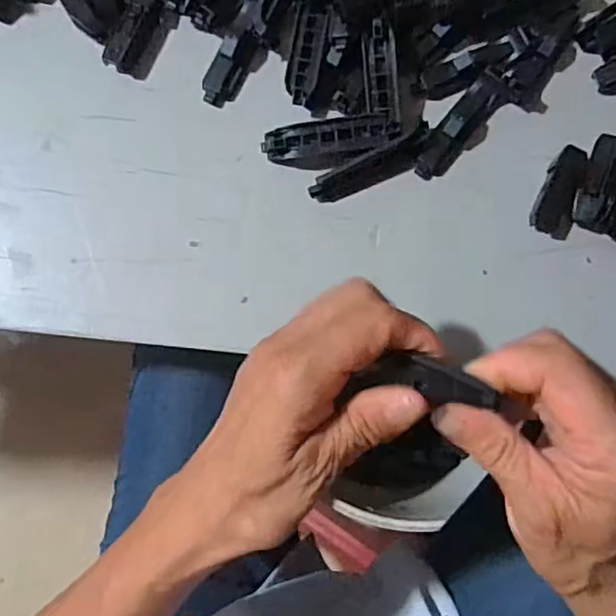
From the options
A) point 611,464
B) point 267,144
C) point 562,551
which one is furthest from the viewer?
point 267,144

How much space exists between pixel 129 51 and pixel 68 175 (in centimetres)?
7.9

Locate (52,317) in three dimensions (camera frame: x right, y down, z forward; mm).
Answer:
(-137, 5, 332)

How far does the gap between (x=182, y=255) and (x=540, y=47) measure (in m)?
0.238

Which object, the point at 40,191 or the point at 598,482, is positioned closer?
the point at 598,482

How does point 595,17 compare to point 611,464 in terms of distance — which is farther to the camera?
point 595,17

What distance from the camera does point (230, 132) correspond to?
34.5cm

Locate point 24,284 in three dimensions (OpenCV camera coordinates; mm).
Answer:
(-153, -13, 334)

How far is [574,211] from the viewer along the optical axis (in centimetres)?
32.9

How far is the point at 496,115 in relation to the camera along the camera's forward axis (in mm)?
349

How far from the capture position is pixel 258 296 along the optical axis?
1.102 feet

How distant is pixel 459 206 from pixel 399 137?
0.052 meters

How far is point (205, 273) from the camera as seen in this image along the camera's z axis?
33.7 cm

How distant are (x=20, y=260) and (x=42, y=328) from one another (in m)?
0.040

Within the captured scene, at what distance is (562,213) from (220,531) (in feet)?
0.795

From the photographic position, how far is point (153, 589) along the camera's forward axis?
25.7 centimetres

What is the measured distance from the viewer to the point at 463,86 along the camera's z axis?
341 millimetres

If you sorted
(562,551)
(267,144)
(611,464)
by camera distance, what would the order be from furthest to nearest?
(267,144), (562,551), (611,464)

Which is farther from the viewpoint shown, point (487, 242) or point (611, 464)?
point (487, 242)

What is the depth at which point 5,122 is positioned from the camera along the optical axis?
0.350 meters

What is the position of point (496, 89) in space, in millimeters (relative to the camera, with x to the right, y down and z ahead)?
(109, -126, 340)

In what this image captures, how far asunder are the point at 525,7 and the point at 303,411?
27.7 cm

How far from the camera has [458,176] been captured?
0.341m
